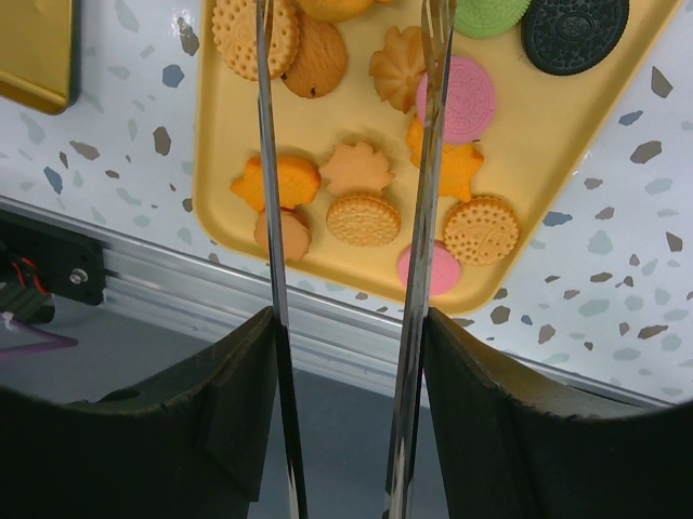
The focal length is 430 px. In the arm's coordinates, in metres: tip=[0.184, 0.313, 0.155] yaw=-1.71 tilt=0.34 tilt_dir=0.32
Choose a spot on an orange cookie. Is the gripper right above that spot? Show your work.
Orange cookie: pixel (354, 170)
Where the gripper would land: (386, 180)
Offset right in the image ≈ -0.020 m
Offset up in the image ≈ 0.005 m
Image right, in the arm's axes = (cos(yaw), sin(yaw)) = (cos(-1.71), sin(-1.71)) = (-0.139, -0.990)
Image up, in the arm's axes = (-sin(yaw), cos(yaw)) = (0.990, -0.139)
Move = offset right × image right + offset up × image up = -0.020 × (-0.139, -0.990) + 0.005 × (0.990, -0.139) = (0.008, 0.019) m
Target = tip + move = (0.184, 0.313) + (0.008, 0.019) = (0.192, 0.332) m
Length of the move = √(0.008² + 0.019²) = 0.021 m
Lined up (within 0.02 m)? 0.021 ≥ 0.02, so no
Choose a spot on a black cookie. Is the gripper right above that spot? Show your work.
Black cookie: pixel (569, 35)
Where the gripper would land: (386, 180)
Offset right in the image ≈ 0.085 m
Offset up in the image ≈ 0.080 m
Image right, in the arm's axes = (cos(yaw), sin(yaw)) = (cos(-1.71), sin(-1.71)) = (-0.139, -0.990)
Image up, in the arm's axes = (-sin(yaw), cos(yaw)) = (0.990, -0.139)
Move = offset right × image right + offset up × image up = 0.085 × (-0.139, -0.990) + 0.080 × (0.990, -0.139) = (0.067, -0.095) m
Target = tip + move = (0.184, 0.313) + (0.067, -0.095) = (0.251, 0.218) m
Length of the move = √(0.067² + (-0.095)²) = 0.116 m
Lined up (within 0.02 m)? 0.116 ≥ 0.02, so no
